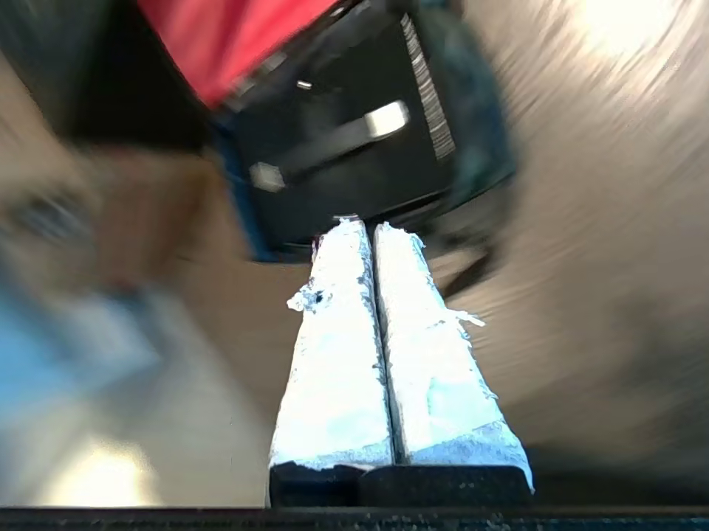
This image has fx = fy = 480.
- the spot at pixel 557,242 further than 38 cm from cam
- Yes
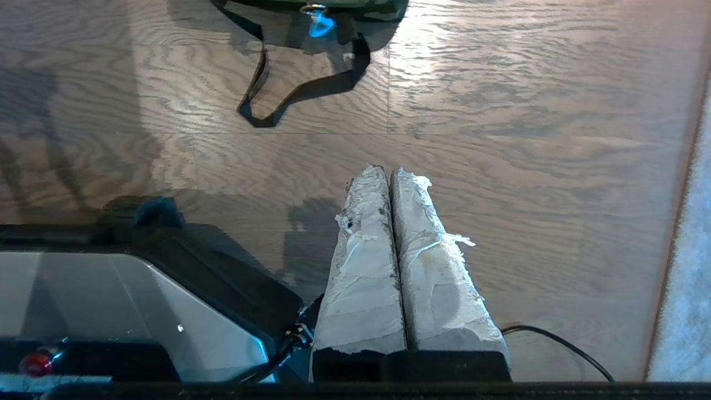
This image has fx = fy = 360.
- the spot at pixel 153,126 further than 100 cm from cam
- No
